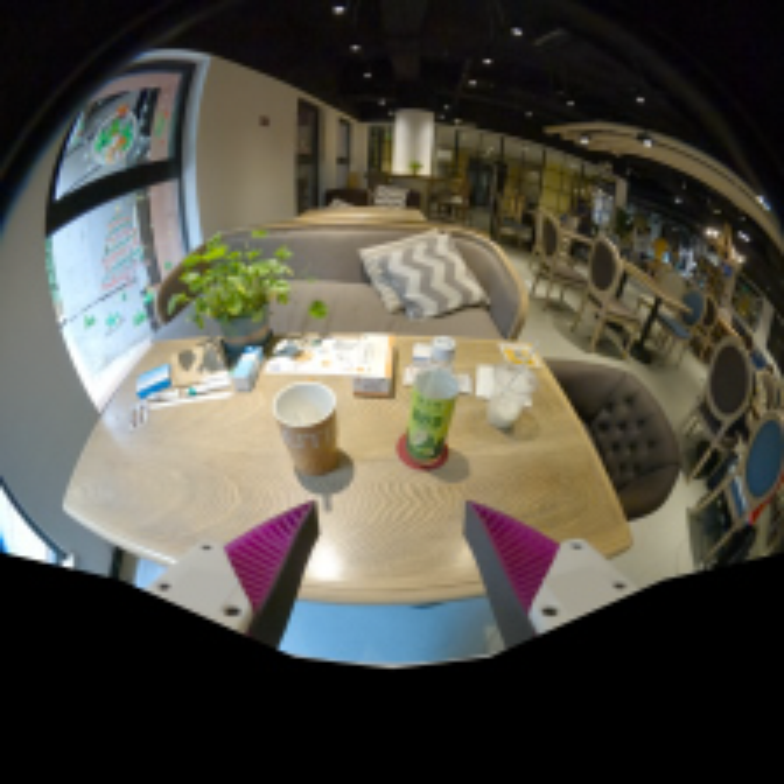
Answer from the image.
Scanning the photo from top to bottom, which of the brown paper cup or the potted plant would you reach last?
the brown paper cup
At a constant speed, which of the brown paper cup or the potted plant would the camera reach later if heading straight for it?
the potted plant
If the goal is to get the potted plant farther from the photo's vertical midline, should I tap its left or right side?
right
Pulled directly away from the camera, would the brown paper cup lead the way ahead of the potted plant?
no
